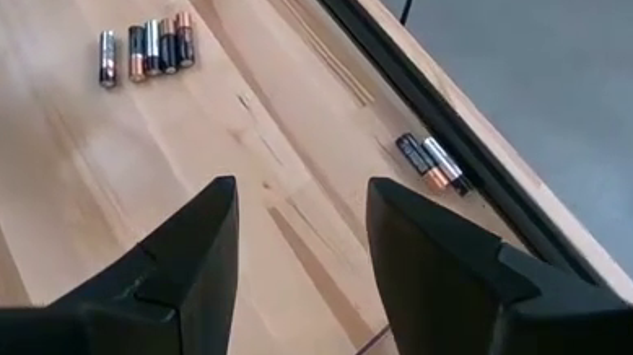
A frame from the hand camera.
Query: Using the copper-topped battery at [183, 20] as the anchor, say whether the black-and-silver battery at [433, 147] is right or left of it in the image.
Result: Right.
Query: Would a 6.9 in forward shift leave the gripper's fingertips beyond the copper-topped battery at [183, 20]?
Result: No.
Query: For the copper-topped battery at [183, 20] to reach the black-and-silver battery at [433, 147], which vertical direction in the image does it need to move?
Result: Down.
